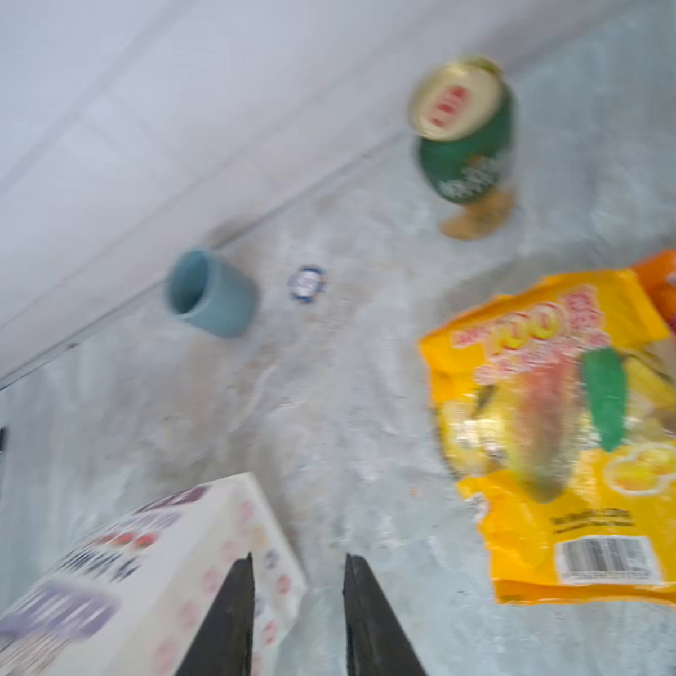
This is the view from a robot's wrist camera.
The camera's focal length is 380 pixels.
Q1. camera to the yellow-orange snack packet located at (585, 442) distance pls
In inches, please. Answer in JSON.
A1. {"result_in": 8.8}

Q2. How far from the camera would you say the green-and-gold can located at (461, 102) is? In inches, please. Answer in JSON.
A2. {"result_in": 9.3}

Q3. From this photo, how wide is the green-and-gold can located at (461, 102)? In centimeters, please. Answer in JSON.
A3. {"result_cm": 6.3}

